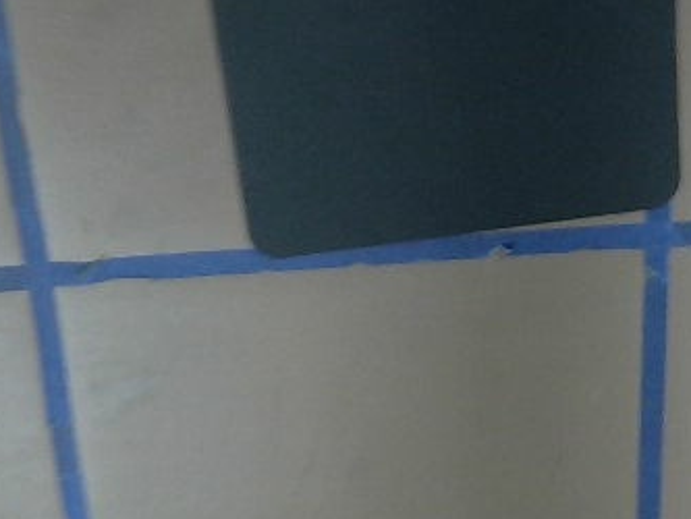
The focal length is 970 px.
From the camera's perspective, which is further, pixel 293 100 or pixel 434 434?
pixel 434 434

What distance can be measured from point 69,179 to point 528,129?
17.2 cm

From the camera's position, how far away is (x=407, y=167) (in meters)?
0.362

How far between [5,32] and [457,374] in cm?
21.2

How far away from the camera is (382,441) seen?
0.392 meters

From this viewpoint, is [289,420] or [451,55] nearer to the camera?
[451,55]

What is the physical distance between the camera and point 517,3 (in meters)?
0.346

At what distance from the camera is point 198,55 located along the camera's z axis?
1.164ft

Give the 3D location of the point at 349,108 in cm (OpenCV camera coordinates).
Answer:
(0.2, -5.5, 35.7)

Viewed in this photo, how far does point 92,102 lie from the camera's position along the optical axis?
360mm

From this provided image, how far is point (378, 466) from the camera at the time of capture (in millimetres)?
395

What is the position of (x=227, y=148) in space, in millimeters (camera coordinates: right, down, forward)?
(-44, -41, 363)

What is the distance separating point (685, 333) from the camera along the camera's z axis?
377 mm

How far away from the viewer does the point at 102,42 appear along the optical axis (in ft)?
1.165

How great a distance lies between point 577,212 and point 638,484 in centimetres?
12.0

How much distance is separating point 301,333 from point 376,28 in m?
0.120

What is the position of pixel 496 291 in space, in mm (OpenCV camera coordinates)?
(59, 13, 375)

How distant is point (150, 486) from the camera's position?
0.400 m

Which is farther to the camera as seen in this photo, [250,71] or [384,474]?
[384,474]

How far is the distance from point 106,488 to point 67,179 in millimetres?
129

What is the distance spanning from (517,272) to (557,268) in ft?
0.050
